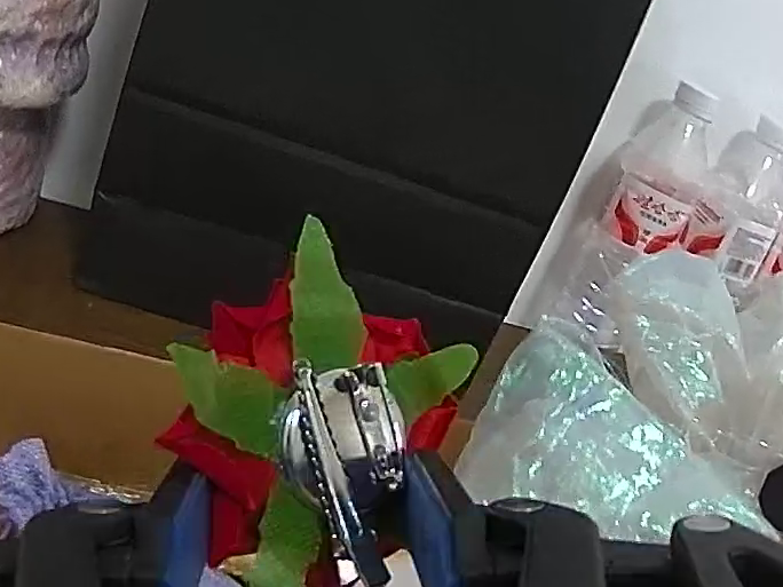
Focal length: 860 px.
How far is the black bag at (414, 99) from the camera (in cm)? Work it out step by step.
True size ~ 25.2 cm
Opposite edges: (146, 3), (582, 160)
Size in pixels = sqrt((582 - 146)**2 + (160 - 3)**2) = 463 px
Depth = focal length * true size / size in pixels = 860 * 25.2 / 463 = 46.8 cm
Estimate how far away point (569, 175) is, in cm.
46.7
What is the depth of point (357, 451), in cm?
13.7
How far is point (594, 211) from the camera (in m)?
0.625
